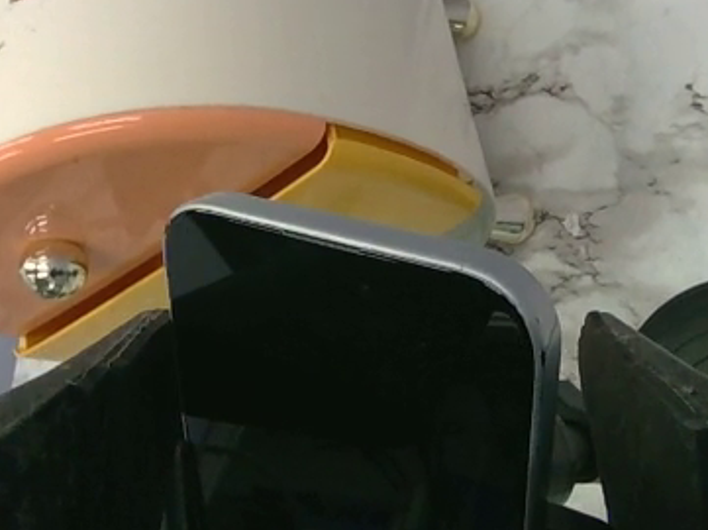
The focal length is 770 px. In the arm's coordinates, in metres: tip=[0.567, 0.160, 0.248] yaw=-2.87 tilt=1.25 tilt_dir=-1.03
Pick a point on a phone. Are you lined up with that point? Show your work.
Phone: at (371, 366)
Going straight down, the gripper lands at: (383, 330)
Offset right in the image ≈ 0.021 m
Offset up in the image ≈ -0.011 m
Image right, in the arm's axes = (cos(yaw), sin(yaw)) = (cos(-2.87), sin(-2.87)) = (-0.963, -0.268)
Image up, in the arm's axes = (-sin(yaw), cos(yaw)) = (0.268, -0.963)
Move = offset right × image right + offset up × image up = 0.021 × (-0.963, -0.268) + (-0.011) × (0.268, -0.963) = (-0.023, 0.005) m
New position = tip + move = (0.567, 0.160) + (-0.023, 0.005) = (0.544, 0.165) m
Length of the move = √((-0.023)² + 0.005²) = 0.024 m
Lined up (within 0.02 m)? 0.024 ≥ 0.02, so no
